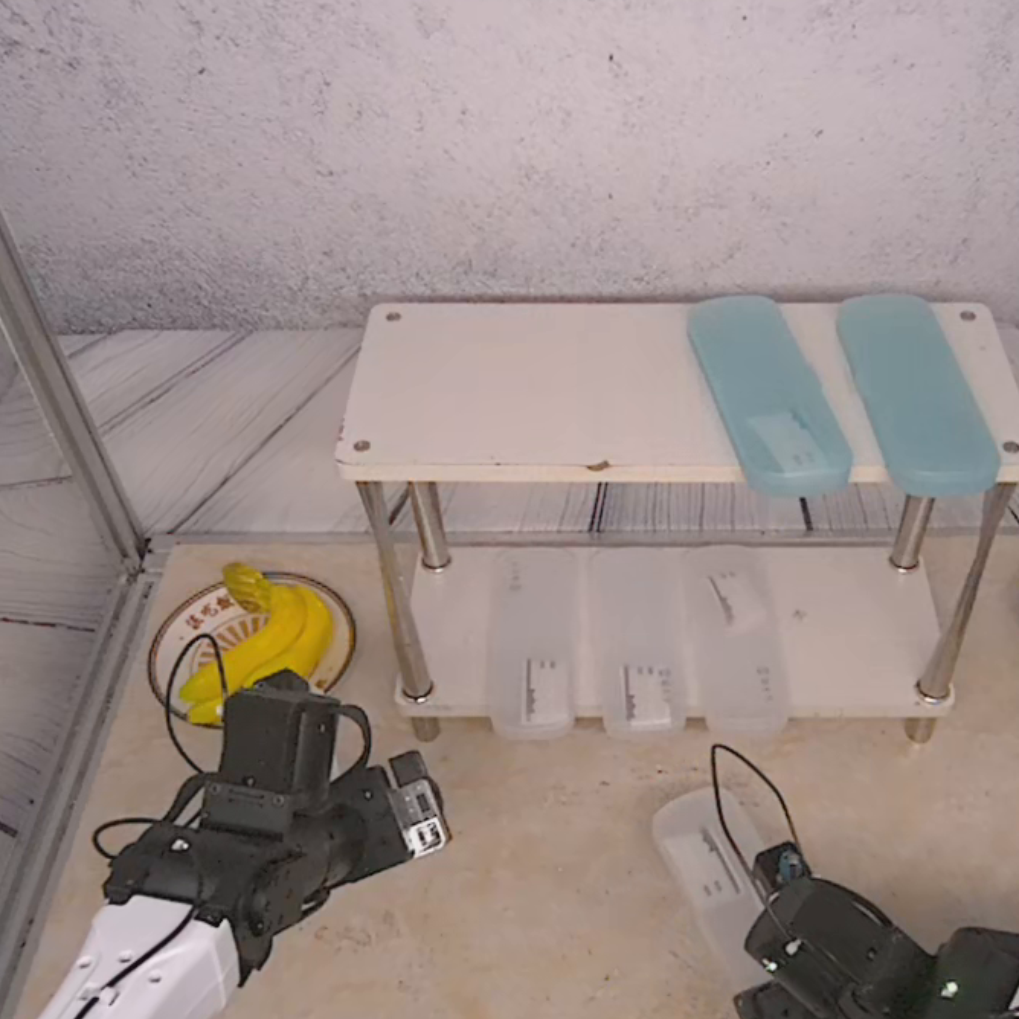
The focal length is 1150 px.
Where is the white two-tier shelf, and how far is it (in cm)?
(600, 394), 86.0 cm
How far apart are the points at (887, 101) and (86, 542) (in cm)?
89.8
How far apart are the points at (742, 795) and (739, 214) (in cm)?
51.1
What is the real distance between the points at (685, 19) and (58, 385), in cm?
66.4
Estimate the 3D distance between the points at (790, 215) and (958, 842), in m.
0.563
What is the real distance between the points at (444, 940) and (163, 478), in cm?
59.6
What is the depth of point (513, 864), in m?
0.990
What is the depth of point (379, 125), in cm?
94.1
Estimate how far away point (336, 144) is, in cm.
95.1
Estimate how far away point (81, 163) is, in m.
0.955
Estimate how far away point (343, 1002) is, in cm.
91.0
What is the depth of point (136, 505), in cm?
123.9
